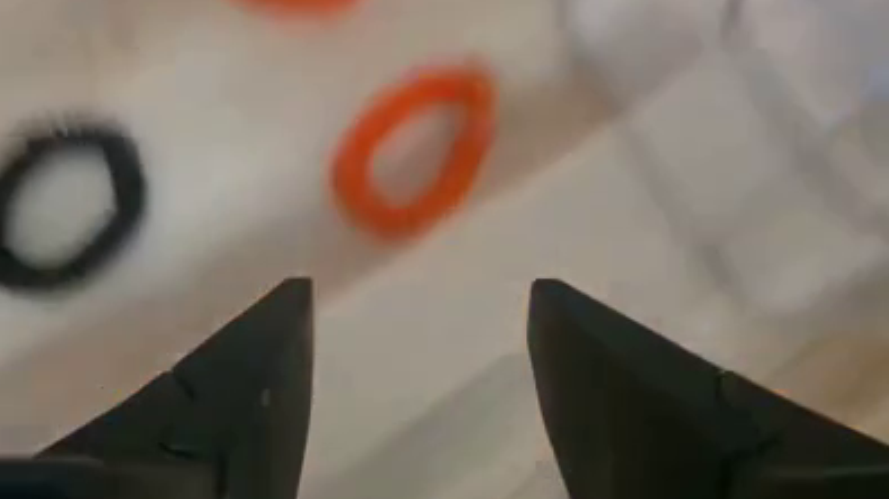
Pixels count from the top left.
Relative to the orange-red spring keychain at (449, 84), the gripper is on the left.
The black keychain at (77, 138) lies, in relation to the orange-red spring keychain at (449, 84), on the left side of it in the image.
